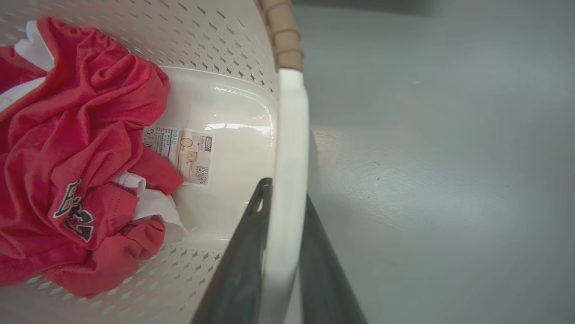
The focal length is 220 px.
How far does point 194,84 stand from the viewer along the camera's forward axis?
0.222 meters

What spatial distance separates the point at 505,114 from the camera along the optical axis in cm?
18.2

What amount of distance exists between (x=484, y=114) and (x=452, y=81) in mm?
39

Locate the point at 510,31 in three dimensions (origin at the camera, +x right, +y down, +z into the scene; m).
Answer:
(0.187, -0.125, 0.176)

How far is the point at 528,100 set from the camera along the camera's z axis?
0.583ft

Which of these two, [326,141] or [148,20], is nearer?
[148,20]

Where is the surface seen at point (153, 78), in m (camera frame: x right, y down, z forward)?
(-0.111, -0.083, 0.181)

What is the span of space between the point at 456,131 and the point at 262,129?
17.7 cm

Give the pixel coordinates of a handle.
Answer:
(291, 135)

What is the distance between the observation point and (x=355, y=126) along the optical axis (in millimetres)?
208

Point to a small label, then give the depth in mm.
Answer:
(182, 153), 235 mm

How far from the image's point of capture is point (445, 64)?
188 mm

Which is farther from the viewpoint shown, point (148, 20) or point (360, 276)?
point (360, 276)

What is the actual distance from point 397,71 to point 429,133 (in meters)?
0.062

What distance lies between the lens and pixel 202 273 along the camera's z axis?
0.694 ft

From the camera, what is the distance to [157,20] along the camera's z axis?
151 mm

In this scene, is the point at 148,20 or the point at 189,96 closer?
the point at 148,20

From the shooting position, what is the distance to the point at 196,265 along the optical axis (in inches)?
8.71

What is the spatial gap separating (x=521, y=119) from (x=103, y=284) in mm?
371
